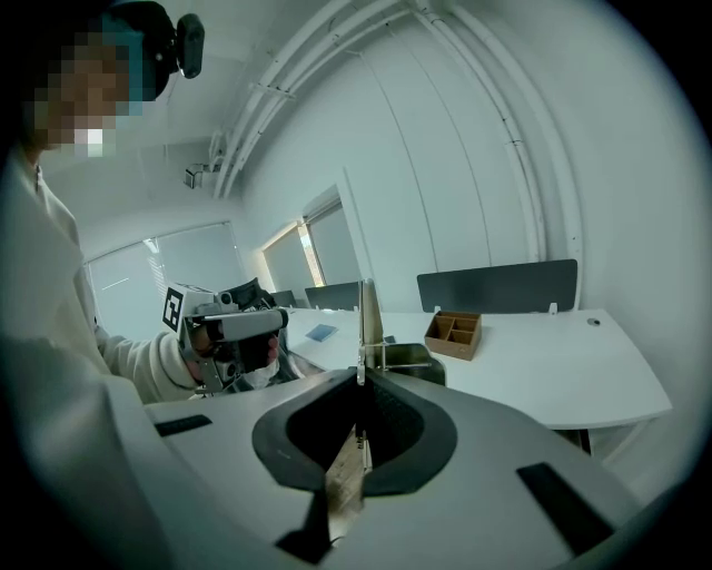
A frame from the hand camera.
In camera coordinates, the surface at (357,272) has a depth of 156 centimetres.
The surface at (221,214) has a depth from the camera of 224 centimetres.
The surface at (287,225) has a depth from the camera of 188 centimetres.
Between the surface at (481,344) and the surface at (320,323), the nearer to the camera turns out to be the surface at (481,344).
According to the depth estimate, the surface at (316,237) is 179 centimetres from the camera.
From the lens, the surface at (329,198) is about 142 centimetres away.
